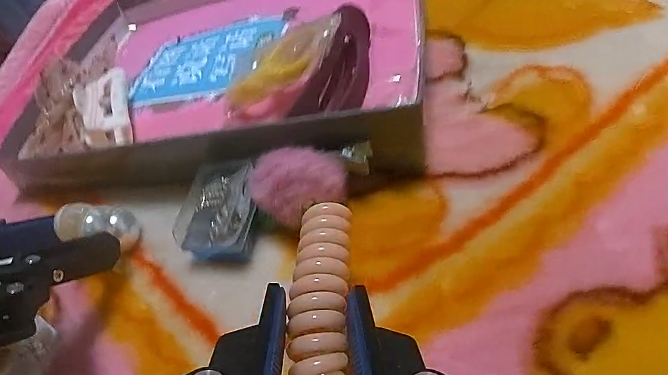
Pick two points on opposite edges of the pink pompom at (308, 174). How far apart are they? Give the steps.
Real span ≈ 3.9 cm
Edge pixels: (257, 205), (337, 158)
Apparent span = sqrt((337 - 257)^2 + (205 - 158)^2) = 93 px
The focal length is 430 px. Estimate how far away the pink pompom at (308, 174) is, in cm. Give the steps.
Distance = focal length * real span / apparent span = 430 * 3.9 / 93 = 18.0 cm
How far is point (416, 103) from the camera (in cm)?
16.5
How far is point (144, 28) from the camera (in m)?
0.39
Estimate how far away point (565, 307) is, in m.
0.14
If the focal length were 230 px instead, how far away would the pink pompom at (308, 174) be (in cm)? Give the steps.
Distance = focal length * real span / apparent span = 230 * 3.9 / 93 = 9.6 cm
